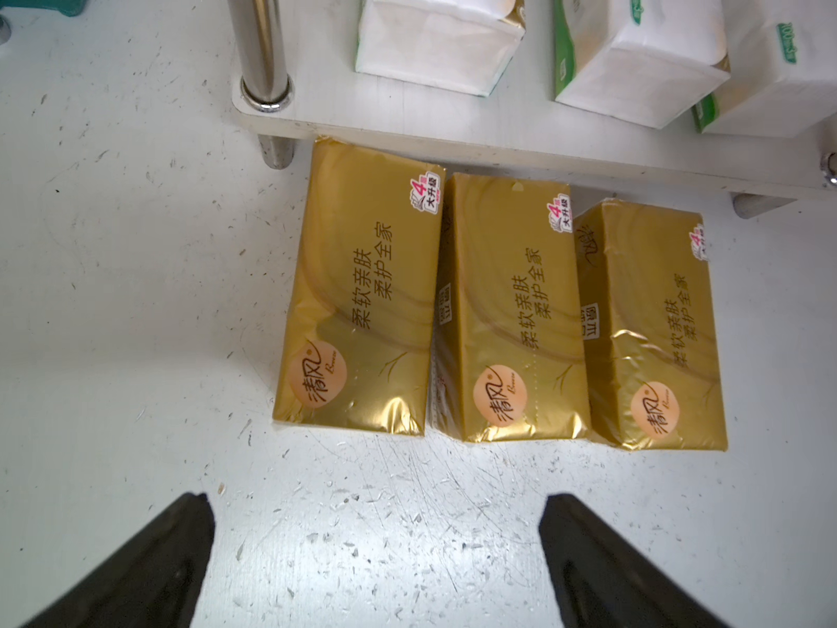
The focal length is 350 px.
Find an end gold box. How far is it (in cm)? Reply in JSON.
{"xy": [643, 249], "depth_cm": 23.3}
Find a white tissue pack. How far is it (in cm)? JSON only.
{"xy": [639, 53], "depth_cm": 20.6}
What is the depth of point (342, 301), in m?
0.188
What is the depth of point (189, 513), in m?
0.087
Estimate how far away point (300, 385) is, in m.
0.179
